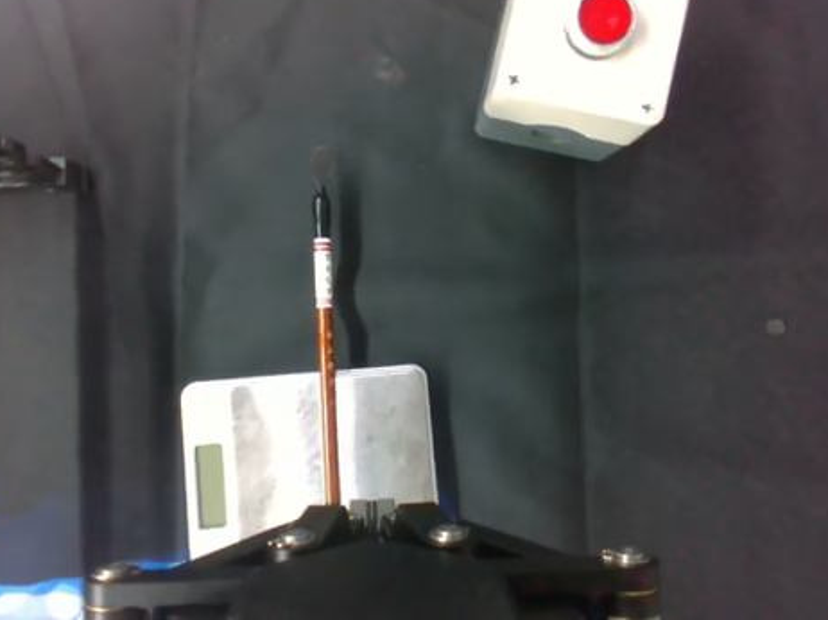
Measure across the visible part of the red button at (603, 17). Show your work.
Physical size ≈ 2.2 cm
Edge pixels: (579, 17), (631, 17)
Size in the image = 631 − 579 = 52 px
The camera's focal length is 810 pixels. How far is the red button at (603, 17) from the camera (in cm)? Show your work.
Distance = focal length × physical size ÷ size in the image = 810 × 2.2 ÷ 52 = 34.3 cm
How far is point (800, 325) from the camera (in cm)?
43.7
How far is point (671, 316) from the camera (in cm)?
43.6
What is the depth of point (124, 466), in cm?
42.4
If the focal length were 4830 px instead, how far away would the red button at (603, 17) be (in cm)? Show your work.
Distance = focal length × physical size ÷ size in the image = 4830 × 2.2 ÷ 52 = 204.3 cm
